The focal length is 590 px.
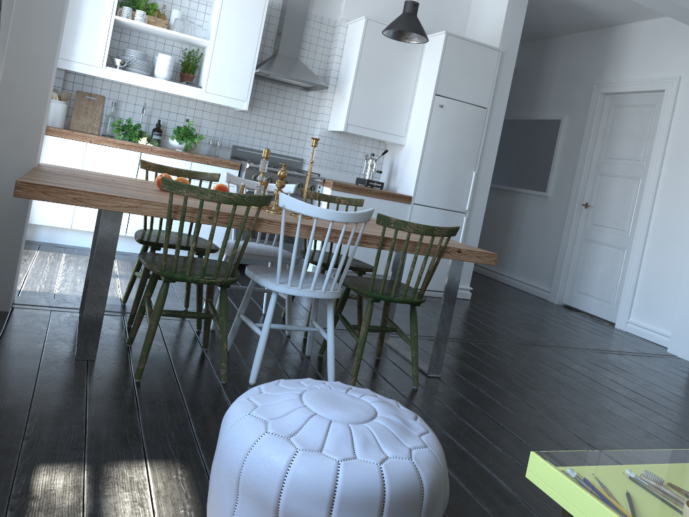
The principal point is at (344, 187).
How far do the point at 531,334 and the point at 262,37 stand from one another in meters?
3.48

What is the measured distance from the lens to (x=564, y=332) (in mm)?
5028

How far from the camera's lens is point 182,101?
525 cm

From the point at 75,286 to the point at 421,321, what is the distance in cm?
238

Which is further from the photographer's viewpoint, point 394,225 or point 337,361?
point 337,361

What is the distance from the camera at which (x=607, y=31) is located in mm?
6523

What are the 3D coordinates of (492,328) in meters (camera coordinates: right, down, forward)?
(1.16, 1.10, 4.63)

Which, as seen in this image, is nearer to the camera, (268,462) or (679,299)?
(268,462)

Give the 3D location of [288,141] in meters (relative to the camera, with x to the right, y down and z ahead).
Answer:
(-0.54, -0.45, 5.66)

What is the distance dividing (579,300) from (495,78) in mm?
2607

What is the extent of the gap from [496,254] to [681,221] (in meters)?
3.22

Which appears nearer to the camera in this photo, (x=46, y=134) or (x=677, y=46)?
(x=46, y=134)

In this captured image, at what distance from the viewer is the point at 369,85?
5361 mm

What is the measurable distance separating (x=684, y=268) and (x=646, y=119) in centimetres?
156

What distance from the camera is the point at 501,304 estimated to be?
5808 millimetres

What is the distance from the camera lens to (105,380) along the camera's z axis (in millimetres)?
2323

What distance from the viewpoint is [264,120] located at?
18.2 ft

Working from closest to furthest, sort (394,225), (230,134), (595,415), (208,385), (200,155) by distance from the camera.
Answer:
(208,385)
(394,225)
(595,415)
(200,155)
(230,134)

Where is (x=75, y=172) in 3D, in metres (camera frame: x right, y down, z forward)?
(-1.35, -0.08, 2.98)

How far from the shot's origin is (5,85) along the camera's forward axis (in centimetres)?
277

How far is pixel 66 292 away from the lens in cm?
337

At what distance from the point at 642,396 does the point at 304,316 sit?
2127 millimetres

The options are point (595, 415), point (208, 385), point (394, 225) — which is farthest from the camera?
point (595, 415)
